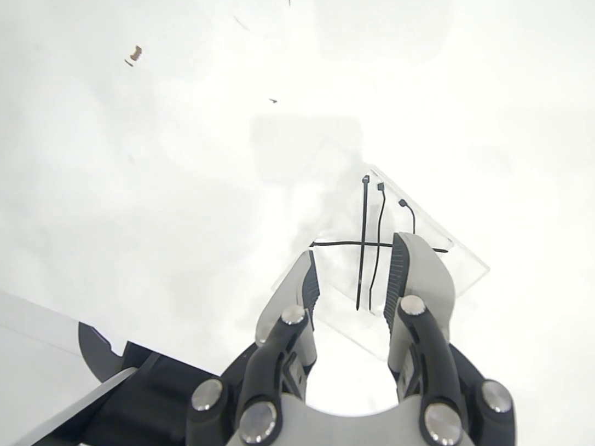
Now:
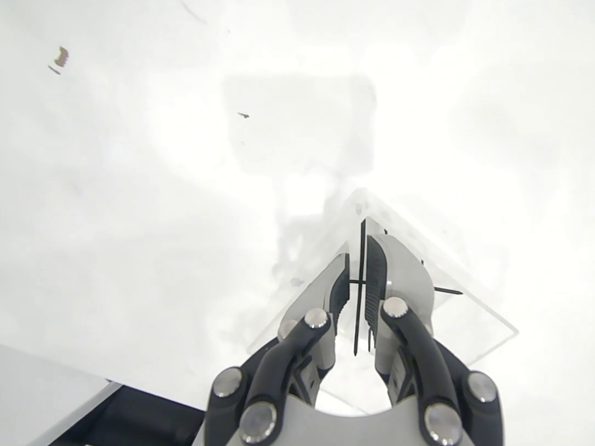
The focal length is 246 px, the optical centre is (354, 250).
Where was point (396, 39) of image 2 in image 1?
[393, 45]
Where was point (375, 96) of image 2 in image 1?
[377, 88]
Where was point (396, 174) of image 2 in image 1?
[393, 151]
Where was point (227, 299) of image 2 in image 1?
[247, 263]
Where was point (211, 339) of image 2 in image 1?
[229, 302]
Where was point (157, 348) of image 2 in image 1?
[180, 311]
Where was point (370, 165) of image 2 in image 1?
[373, 143]
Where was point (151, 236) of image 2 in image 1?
[188, 203]
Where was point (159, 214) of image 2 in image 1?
[197, 184]
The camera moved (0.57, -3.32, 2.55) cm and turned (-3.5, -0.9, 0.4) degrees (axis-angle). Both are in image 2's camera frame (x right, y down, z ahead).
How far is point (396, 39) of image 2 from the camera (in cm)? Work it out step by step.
Same point in image 1: (393, 45)
Lens distortion: small
With the camera's turn undone = (393, 45) rotated by (3.5, 0.9, -0.4) degrees = (398, 17)
Disparity in y = 17 - 39 = -22 px
Pixels from centre = 17 - 250 = -233 px
Depth = (focal length × move down - pixels from centre × move ahead) / disparity = (246 × (-3.32) - (-233) × 2.55) / (-22) = (-816.72 - (-594.15)) / (-22) = -222.57 / (-22) = 10.1 cm
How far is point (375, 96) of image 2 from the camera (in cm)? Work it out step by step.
Same point in image 1: (377, 88)
Lens distortion: small
With the camera's turn undone = (377, 88) rotated by (3.5, 0.9, -0.4) degrees = (381, 65)
Disparity in y = 65 - 96 = -31 px
Pixels from centre = 65 - 250 = -185 px
Depth = (focal length × move down - pixels from centre × move ahead) / disparity = (246 × (-3.32) - (-185) × 2.55) / (-31) = (-816.72 - (-471.75)) / (-31) = -344.97 / (-31) = 11.1 cm
